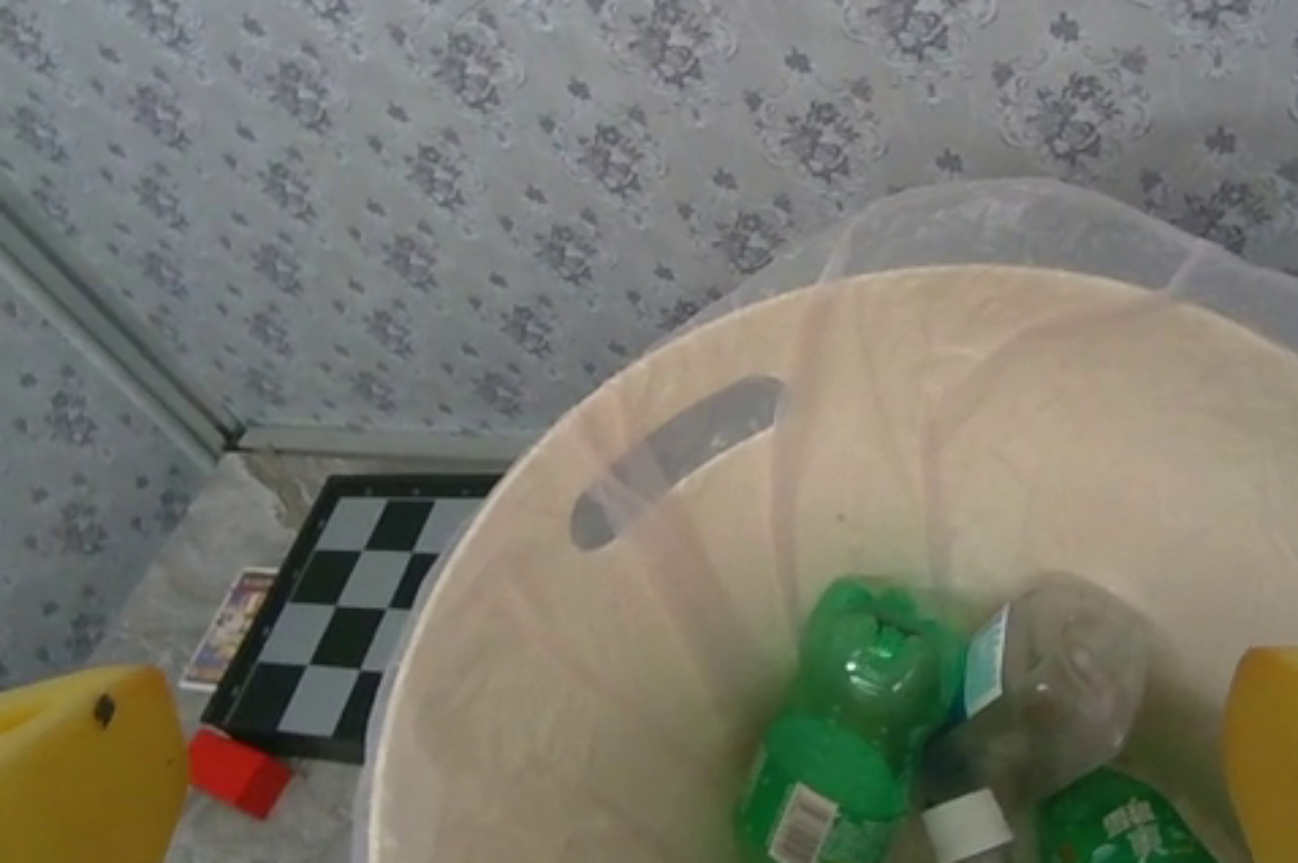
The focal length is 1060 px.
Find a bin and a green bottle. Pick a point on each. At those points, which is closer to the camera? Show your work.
Bin: at (997, 381), depth: about 34.8 cm
Green bottle: at (824, 807), depth: about 38.6 cm
Depths: 34.8 < 38.6
Closer to the camera: bin
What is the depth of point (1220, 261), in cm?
27.8
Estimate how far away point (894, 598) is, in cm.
42.3
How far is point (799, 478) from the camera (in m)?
0.388
